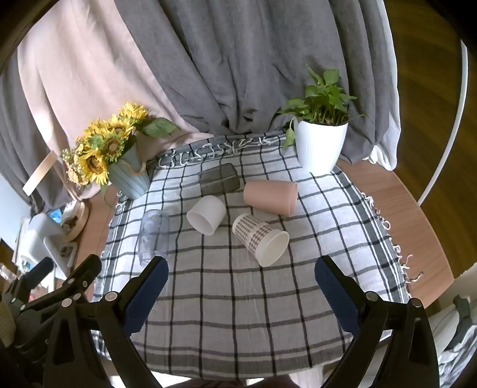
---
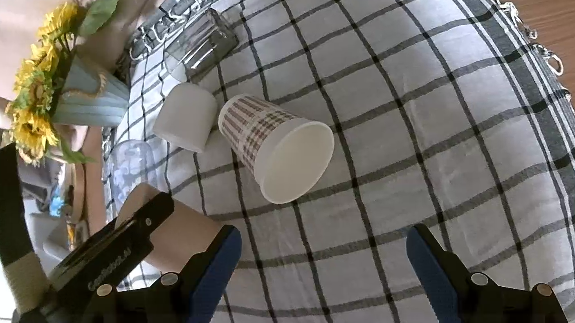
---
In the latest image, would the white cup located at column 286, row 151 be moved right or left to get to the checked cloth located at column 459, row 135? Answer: right
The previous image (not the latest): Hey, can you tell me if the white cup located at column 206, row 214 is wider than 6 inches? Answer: no
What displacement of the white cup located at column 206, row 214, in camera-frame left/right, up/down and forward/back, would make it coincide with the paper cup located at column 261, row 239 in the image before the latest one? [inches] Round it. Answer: 4 inches right; 1 inch down; 2 inches back
